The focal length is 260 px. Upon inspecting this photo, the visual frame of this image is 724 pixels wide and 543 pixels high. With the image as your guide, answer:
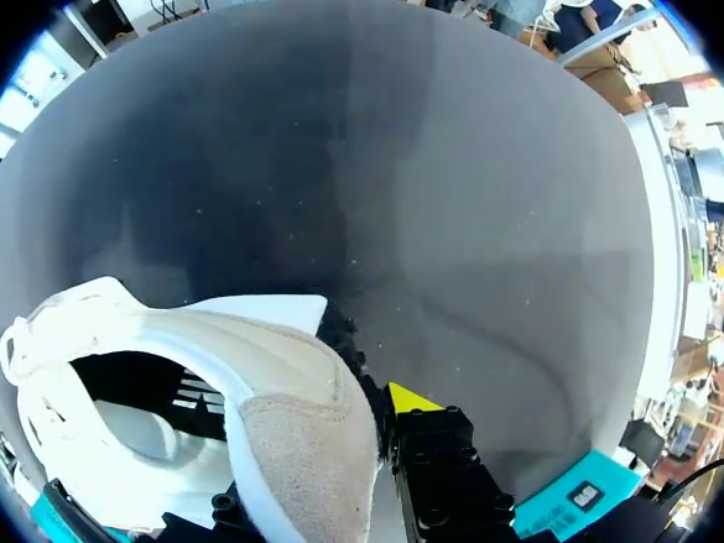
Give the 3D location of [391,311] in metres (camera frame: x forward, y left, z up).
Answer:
(0.163, -0.019, -0.025)

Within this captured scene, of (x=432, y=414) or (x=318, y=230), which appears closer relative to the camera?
(x=432, y=414)

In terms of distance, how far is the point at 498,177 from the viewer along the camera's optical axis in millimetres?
180

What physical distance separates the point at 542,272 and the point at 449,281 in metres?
0.101

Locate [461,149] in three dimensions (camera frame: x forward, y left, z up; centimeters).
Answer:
(17.3, -7.4, 9.3)

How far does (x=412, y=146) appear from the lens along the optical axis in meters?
0.165

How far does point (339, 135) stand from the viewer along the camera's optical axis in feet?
0.508

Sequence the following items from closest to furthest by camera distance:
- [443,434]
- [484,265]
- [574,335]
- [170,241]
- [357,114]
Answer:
[443,434] → [170,241] → [357,114] → [484,265] → [574,335]

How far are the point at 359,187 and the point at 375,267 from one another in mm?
51

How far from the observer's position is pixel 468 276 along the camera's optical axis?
0.572ft

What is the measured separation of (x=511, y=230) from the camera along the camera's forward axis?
0.599 feet

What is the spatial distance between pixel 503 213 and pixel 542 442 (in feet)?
0.882

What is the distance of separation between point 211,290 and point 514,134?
27.1 centimetres

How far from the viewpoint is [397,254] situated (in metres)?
0.164

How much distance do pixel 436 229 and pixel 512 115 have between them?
6.03 inches

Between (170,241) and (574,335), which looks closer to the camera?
(170,241)

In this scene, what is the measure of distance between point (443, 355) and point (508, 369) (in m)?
0.071

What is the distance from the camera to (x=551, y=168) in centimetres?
19.5

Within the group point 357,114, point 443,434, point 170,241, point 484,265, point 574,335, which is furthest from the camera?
point 574,335

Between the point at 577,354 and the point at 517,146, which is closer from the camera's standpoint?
the point at 517,146

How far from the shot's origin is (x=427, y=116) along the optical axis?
0.548 ft

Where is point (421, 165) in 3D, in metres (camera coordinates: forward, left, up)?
(0.166, -0.040, 0.073)

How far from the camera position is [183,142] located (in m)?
0.133
